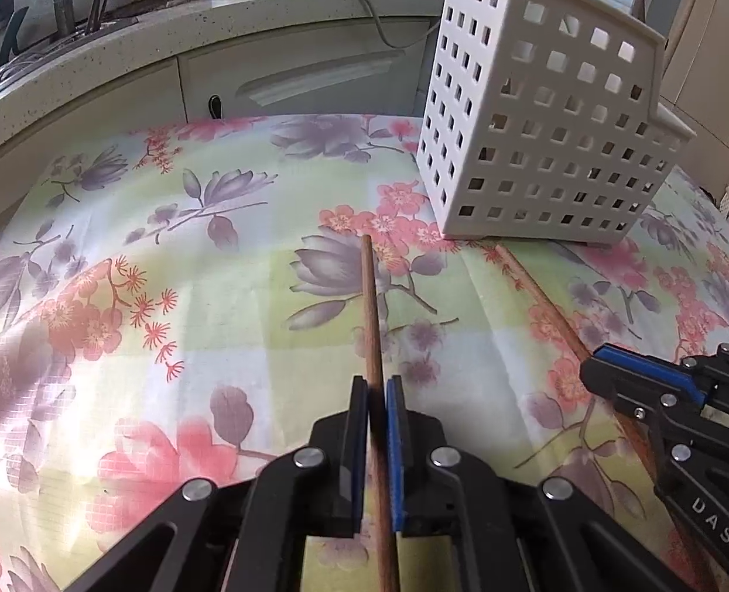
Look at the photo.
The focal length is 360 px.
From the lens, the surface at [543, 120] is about 134 mm away.
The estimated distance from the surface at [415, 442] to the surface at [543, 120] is 142 mm.
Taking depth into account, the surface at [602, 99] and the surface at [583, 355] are 127 mm apart.
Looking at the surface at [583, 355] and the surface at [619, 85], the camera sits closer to the surface at [619, 85].
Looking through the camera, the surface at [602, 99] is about 120 mm away.
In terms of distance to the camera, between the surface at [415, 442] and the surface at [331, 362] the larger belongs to the surface at [331, 362].
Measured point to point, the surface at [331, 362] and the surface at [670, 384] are 139 mm apart.
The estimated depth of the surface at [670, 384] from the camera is 98 mm.
